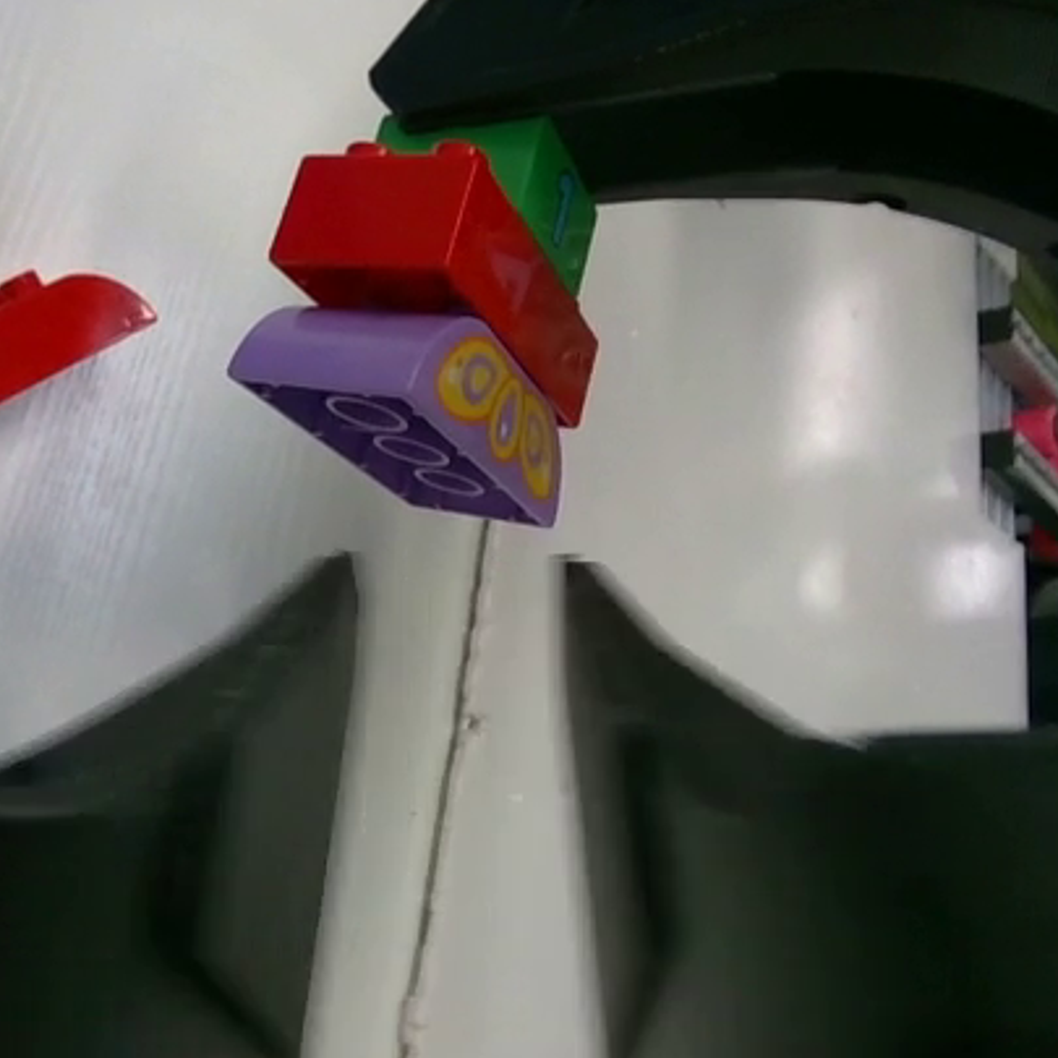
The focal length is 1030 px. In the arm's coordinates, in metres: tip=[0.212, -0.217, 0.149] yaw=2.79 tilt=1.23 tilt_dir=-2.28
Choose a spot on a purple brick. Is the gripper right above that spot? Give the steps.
Purple brick: pixel (419, 398)
Going straight down, the gripper lands at: (49, 626)
Offset right in the picture ≈ -0.012 m (as if seen from straight overhead; perspective puts the point's pixel right of the landing spot)
Offset up in the picture ≈ 0.024 m
Picture right, in the arm's axes = (cos(yaw), sin(yaw)) = (cos(2.79), sin(2.79)) = (-0.939, 0.344)
Picture up, in the arm's axes = (-sin(yaw), cos(yaw)) = (-0.344, -0.939)
Move = offset right * picture right + offset up * picture up = -0.012 * (-0.939, 0.344) + 0.024 * (-0.344, -0.939) = (0.003, -0.027) m
New position = tip + move = (0.212, -0.217) + (0.003, -0.027) = (0.215, -0.244) m
Distance to move = sqrt(0.003^2 + (-0.027)^2) = 0.027 m
Lined up (within 0.02 m)? 0.027 >= 0.02, so no
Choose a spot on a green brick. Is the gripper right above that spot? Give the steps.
Green brick: pixel (529, 158)
Going straight down, the gripper lands at: (49, 626)
Offset right in the picture ≈ 0.010 m
Offset up in the picture ≈ 0.069 m
Picture right, in the arm's axes = (cos(yaw), sin(yaw)) = (cos(2.79), sin(2.79)) = (-0.939, 0.344)
Picture up, in the arm's axes = (-sin(yaw), cos(yaw)) = (-0.344, -0.939)
Move = offset right * picture right + offset up * picture up = 0.010 * (-0.939, 0.344) + 0.069 * (-0.344, -0.939) = (-0.033, -0.061) m
New position = tip + move = (0.212, -0.217) + (-0.033, -0.061) = (0.179, -0.278) m
Distance to move = sqrt((-0.033)^2 + (-0.061)^2) = 0.069 m
Lined up (within 0.02 m)? 0.069 >= 0.02, so no
